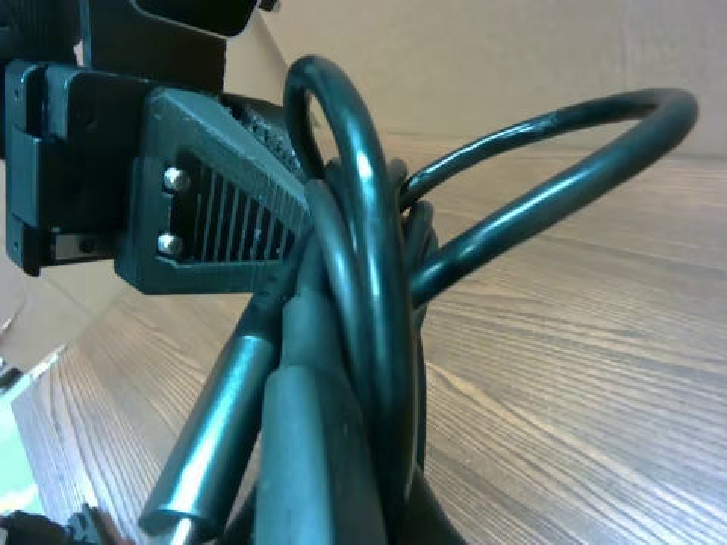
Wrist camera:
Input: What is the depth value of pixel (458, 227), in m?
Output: 0.670 meters
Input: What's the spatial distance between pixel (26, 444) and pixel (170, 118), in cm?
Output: 85.2 centimeters
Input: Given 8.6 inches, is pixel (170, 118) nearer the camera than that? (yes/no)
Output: yes
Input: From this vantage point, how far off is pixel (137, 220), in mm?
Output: 155 millimeters
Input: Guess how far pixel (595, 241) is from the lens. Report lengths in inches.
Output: 21.8 inches
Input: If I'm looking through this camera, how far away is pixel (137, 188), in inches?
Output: 6.0 inches
